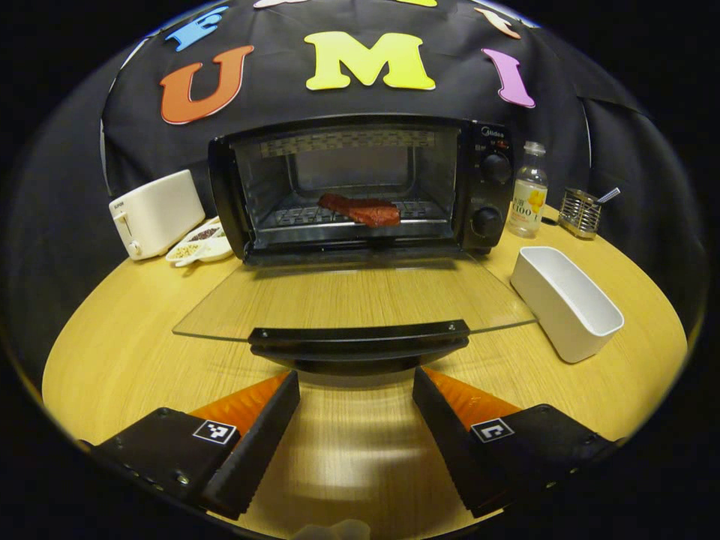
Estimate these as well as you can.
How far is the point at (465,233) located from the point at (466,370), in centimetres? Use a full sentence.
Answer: distance from the point at (465,233) to the point at (466,370) is roughly 17.2 centimetres
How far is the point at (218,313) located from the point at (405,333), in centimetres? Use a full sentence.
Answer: distance from the point at (218,313) to the point at (405,333) is roughly 20.7 centimetres
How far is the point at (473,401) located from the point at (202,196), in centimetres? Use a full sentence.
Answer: distance from the point at (473,401) to the point at (202,196) is roughly 71.6 centimetres
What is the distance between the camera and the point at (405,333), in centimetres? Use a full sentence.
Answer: The estimated depth of the point at (405,333) from the camera is 11.9 centimetres.
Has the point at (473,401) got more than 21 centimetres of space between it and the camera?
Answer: no
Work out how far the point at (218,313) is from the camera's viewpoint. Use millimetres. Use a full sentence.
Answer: The z-distance from the camera to the point at (218,313) is 225 millimetres.
